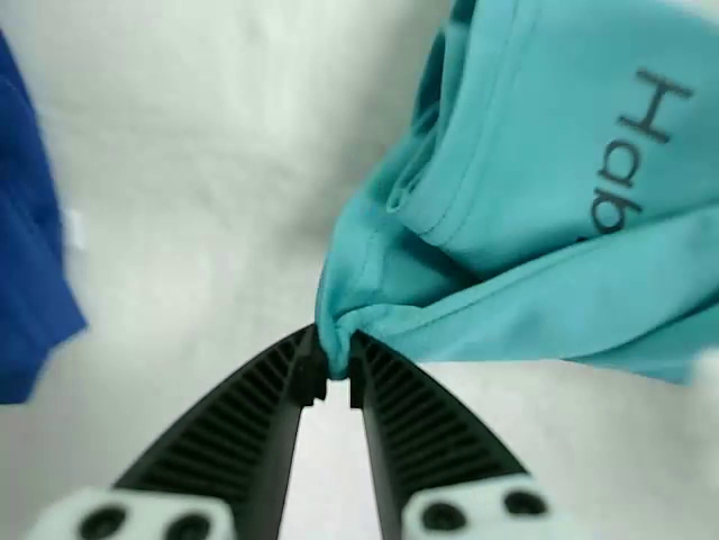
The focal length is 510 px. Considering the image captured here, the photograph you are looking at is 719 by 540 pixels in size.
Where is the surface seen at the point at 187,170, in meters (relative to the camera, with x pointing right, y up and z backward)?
(-0.058, 0.033, -0.170)

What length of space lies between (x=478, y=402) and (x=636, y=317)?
63mm

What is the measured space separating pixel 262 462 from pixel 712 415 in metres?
0.177

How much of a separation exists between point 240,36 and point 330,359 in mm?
105

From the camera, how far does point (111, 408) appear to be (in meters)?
0.191

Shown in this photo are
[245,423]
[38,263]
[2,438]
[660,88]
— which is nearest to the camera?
[245,423]

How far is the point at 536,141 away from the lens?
143 millimetres

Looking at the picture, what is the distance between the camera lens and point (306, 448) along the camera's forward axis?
7.60 inches

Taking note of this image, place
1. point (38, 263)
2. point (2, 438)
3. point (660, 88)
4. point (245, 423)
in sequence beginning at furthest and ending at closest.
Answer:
point (2, 438) > point (38, 263) > point (660, 88) > point (245, 423)

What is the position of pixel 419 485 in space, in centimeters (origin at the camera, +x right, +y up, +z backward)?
(1.0, -3.5, -8.2)

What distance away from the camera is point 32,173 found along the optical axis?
0.527 ft

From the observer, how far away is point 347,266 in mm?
148

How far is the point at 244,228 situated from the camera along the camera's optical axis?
0.574ft

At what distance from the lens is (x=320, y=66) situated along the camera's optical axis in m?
0.162

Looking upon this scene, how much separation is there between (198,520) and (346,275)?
0.085m

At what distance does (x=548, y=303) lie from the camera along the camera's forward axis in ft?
0.481

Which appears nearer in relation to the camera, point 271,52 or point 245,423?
point 245,423

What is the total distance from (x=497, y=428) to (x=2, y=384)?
174 mm

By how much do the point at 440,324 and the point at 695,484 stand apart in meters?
0.131

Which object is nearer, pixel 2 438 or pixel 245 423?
pixel 245 423

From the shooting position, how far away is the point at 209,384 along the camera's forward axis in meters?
0.188

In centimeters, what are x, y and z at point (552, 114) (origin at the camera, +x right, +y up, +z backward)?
(5.4, 4.3, -14.2)

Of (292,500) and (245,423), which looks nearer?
(245,423)
